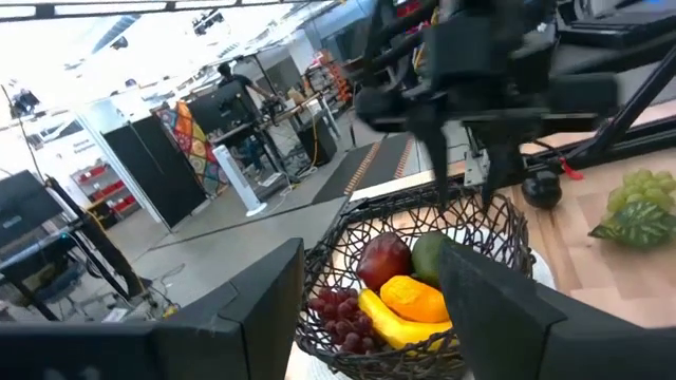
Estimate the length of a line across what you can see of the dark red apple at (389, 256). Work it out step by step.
Real size ≈ 8.4 cm
Endpoints: (357, 275), (408, 247)
Size in pixels = √((408 − 357)² + (275 − 247)²) = 58 px
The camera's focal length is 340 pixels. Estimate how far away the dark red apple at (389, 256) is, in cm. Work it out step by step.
Depth = focal length × real size ÷ size in pixels = 340 × 8.4 ÷ 58 = 49.2 cm
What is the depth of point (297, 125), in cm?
447.9
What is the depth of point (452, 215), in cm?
60.9
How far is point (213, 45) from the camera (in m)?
4.93
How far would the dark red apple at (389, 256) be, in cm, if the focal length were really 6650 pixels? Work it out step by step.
Depth = focal length × real size ÷ size in pixels = 6650 × 8.4 ÷ 58 = 963.1 cm
